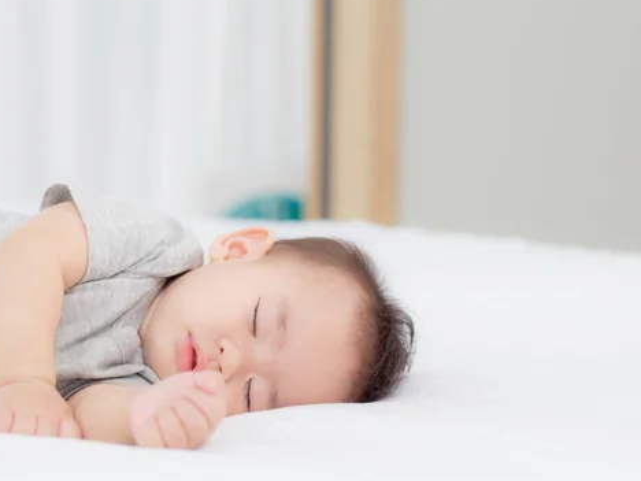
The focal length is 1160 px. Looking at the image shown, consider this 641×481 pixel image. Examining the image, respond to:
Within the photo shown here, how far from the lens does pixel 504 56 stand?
353 cm

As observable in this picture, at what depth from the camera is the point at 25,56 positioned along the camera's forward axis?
3.06 m

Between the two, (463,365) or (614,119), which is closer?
(463,365)

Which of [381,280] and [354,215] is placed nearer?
[381,280]

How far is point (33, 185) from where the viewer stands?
3.13 m

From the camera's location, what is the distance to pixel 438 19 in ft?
11.6

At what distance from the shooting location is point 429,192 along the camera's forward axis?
357cm

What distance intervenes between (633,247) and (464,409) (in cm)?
254

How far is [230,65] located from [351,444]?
256 cm

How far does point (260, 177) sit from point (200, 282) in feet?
7.45

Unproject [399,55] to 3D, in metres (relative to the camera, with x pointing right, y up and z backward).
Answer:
(0.24, 0.57, -3.56)

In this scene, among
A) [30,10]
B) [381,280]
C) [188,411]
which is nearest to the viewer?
[188,411]

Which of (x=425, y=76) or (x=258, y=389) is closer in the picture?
(x=258, y=389)

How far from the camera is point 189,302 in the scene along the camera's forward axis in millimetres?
1169

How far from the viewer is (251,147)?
3.43m

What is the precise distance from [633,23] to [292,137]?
1080mm

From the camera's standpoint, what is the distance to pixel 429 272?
5.41ft

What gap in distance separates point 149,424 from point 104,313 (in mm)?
343

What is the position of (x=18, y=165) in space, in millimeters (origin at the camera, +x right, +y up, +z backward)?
(-807, 201, -3104)

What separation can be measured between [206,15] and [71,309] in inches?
86.7

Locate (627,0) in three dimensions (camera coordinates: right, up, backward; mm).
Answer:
(921, 718, -3463)

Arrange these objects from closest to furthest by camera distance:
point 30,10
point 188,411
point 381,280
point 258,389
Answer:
1. point 188,411
2. point 258,389
3. point 381,280
4. point 30,10

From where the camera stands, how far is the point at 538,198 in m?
3.53
